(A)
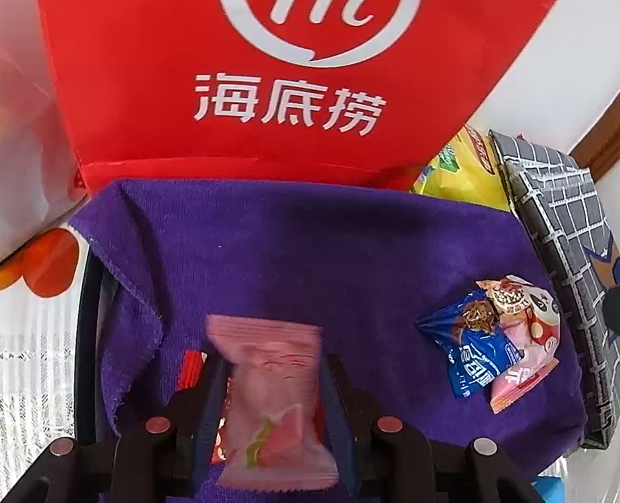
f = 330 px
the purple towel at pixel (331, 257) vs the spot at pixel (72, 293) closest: the spot at pixel (72, 293)
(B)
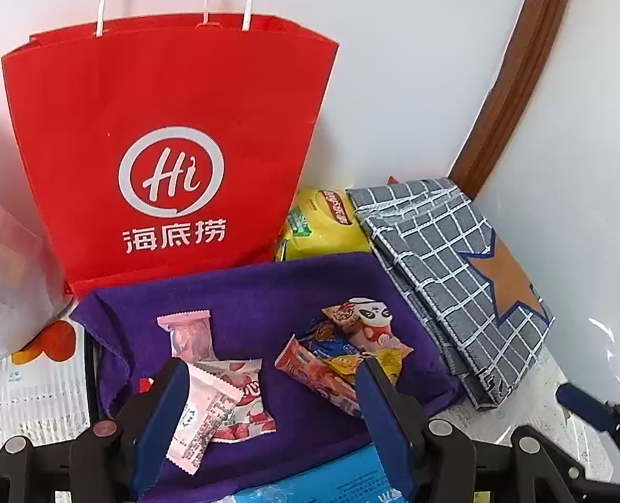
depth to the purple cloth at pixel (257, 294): 0.35 metres
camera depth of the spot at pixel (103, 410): 0.20 metres
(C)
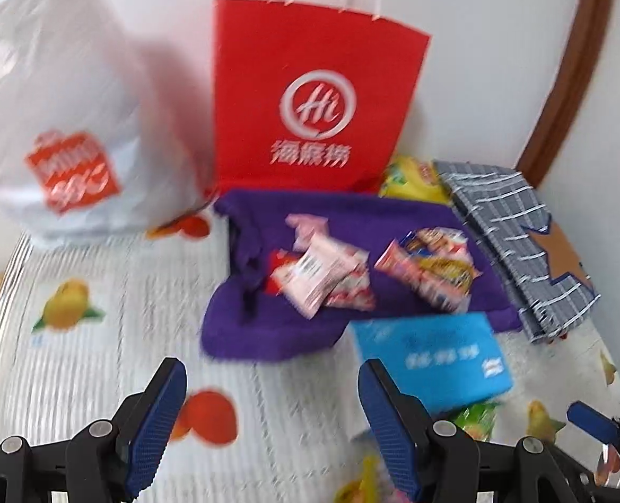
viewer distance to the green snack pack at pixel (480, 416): 0.22 metres
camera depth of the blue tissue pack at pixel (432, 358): 0.24 metres
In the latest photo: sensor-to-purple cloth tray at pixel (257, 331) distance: 0.26 metres
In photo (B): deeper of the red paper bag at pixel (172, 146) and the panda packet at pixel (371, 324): the panda packet
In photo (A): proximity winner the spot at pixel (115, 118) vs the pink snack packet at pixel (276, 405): the pink snack packet at pixel (276, 405)
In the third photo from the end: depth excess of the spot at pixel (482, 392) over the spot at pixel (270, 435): 0.10 metres
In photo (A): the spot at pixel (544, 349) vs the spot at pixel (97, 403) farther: the spot at pixel (544, 349)
